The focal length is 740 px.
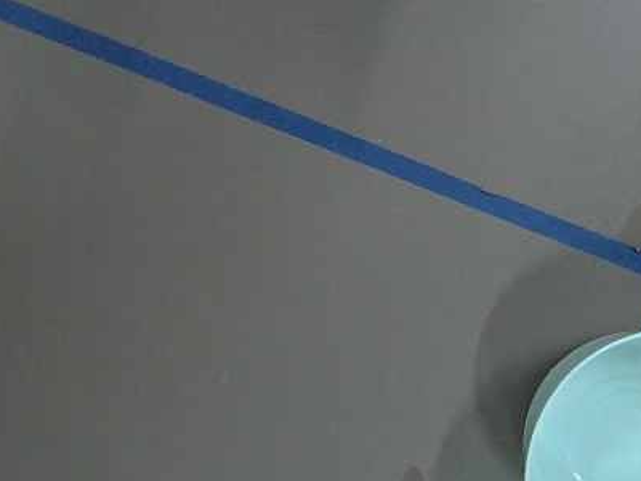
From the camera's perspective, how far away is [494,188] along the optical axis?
32.7cm

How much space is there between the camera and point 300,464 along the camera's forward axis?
340 millimetres

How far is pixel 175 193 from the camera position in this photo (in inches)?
13.04

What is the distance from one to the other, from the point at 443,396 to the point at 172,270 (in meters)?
0.133

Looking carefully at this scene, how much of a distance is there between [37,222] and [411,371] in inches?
6.95

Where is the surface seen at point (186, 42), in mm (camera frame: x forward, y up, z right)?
(325, 86, -58)

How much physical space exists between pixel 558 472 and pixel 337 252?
0.139 m

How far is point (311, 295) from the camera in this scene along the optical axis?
1.094ft

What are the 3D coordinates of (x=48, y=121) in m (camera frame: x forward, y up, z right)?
(0.330, 0.052, -0.117)

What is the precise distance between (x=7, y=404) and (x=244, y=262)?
121 millimetres

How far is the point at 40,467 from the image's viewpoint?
0.343 m

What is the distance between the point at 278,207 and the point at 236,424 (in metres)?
0.098

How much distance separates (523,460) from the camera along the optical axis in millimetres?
337

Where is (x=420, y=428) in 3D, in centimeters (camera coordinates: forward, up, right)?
(33.7, -8.5, 4.5)

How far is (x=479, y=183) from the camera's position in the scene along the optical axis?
0.327 meters

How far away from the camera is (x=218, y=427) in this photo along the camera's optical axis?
13.37 inches

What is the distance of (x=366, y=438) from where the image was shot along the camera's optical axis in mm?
338

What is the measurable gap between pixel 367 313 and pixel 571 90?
0.135 metres
